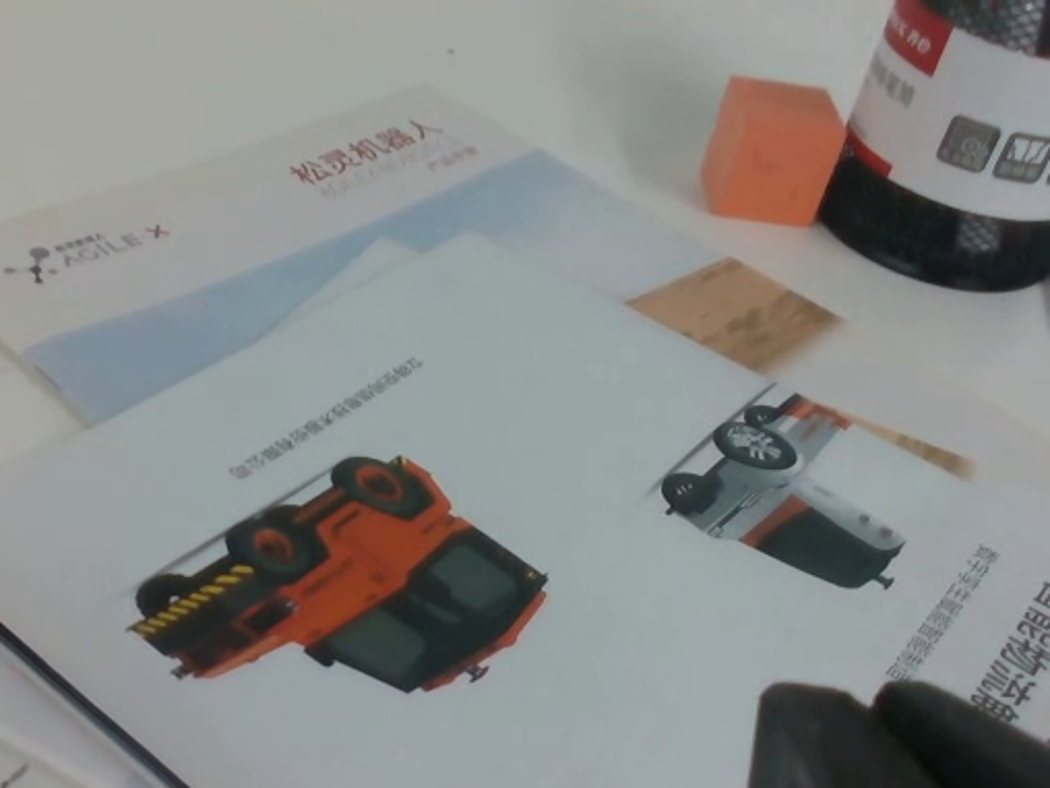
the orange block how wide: 2 in
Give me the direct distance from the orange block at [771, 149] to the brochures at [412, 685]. 10 in
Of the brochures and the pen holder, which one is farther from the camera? The pen holder
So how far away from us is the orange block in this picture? 17 in
